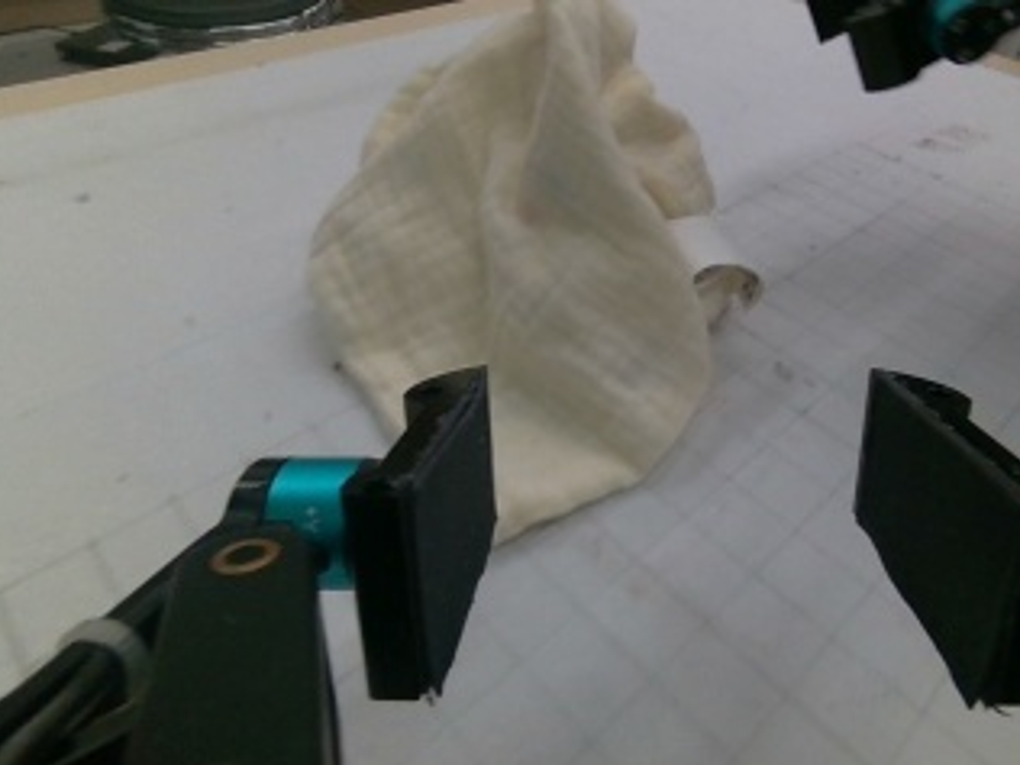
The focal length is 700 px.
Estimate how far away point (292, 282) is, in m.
0.25
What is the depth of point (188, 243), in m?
0.27
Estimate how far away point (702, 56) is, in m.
0.45
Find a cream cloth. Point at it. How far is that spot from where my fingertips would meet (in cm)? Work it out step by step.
Where the fingertips would meet: at (670, 433), depth ≈ 11.4 cm
Cream cloth: at (501, 259), depth ≈ 20.3 cm
Forward = object depth - fingertip depth = 20.3 - 11.4 = 8.9 cm
Right of the fingertips ≈ -4.1 cm
Down from the fingertips ≈ -4.4 cm
Straight-line distance = √(forward² + right² + down²) = √(8.9² + (-4.1)² + (-4.4)²) = 10.7 cm
